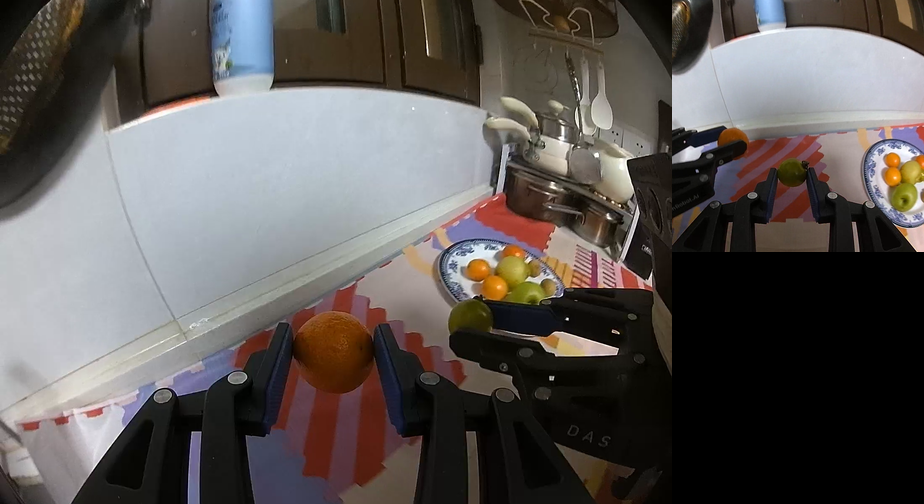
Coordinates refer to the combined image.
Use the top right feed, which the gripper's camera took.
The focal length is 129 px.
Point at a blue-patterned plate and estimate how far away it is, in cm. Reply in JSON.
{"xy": [872, 166], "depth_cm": 20.9}
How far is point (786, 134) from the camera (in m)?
0.302
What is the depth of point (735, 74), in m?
0.225
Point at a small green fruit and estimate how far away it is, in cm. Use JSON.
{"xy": [791, 175], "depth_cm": 10.5}
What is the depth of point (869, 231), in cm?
4.3
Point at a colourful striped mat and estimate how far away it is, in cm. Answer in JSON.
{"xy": [786, 147], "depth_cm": 28.8}
